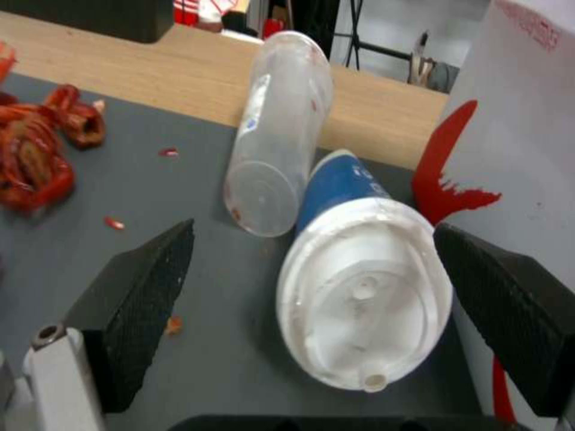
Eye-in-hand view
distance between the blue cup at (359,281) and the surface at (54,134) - 24.9 cm
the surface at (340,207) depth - 13.7 cm
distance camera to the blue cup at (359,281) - 13.4 cm
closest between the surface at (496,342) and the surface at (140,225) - The surface at (496,342)
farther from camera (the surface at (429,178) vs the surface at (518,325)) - The surface at (429,178)
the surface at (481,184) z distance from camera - 18.0 cm
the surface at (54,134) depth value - 22.9 cm
